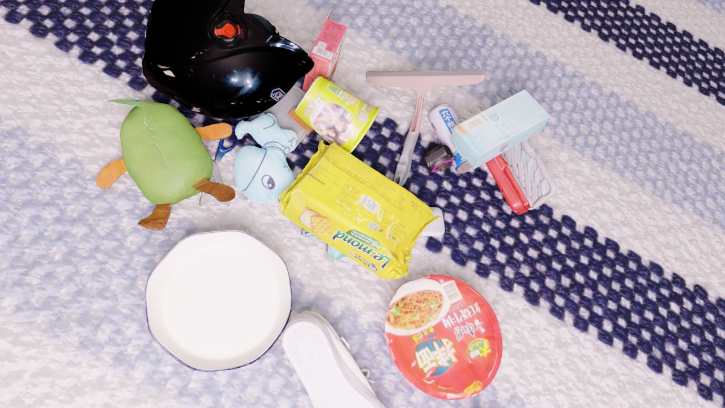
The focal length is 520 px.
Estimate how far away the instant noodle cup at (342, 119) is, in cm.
92.6
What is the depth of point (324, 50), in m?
0.97
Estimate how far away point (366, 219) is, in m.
0.82
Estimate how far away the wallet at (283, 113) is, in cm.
95.9
